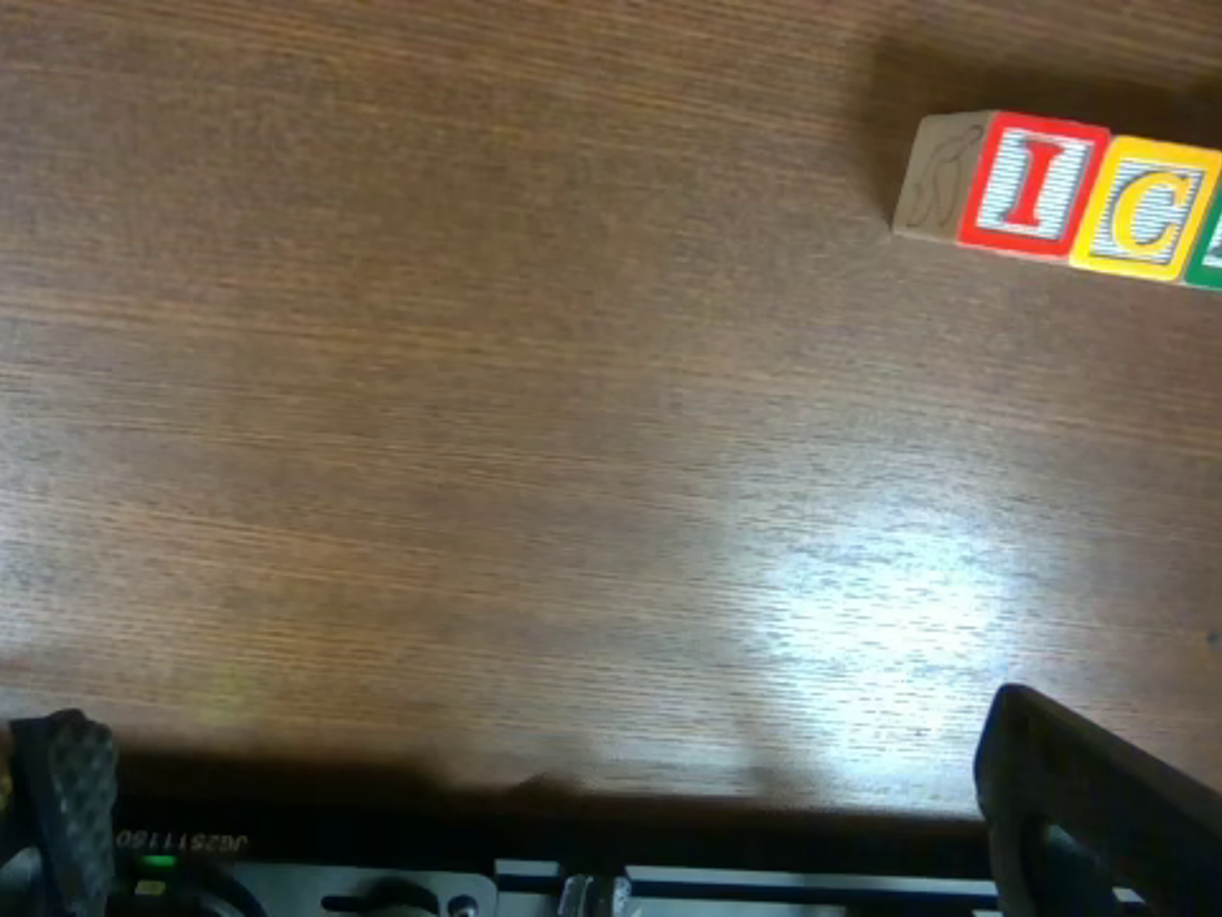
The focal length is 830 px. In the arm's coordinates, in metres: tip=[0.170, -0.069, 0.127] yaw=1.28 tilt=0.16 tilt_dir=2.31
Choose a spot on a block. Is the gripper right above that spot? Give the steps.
Block: at (1157, 182)
Spot straight below the gripper: (474, 422)
Gap right in the picture ~ 0.158 m
Gap up in the picture ~ 0.066 m
Picture right, in the arm's axes = (cos(yaw), sin(yaw)) = (cos(1.28), sin(1.28)) = (0.287, 0.958)
Picture up, in the arm's axes = (-sin(yaw), cos(yaw)) = (-0.958, 0.287)
Move = gap right * picture right + gap up * picture up = 0.158 * (0.287, 0.958) + 0.066 * (-0.958, 0.287) = (-0.018, 0.170) m
Goal = tip + move = (0.170, -0.069) + (-0.018, 0.170) = (0.152, 0.101) m
Distance to move = sqrt((-0.018)**2 + 0.170**2) = 0.171 m
Lined up (within 0.02 m)? 0.171 >= 0.02, so no
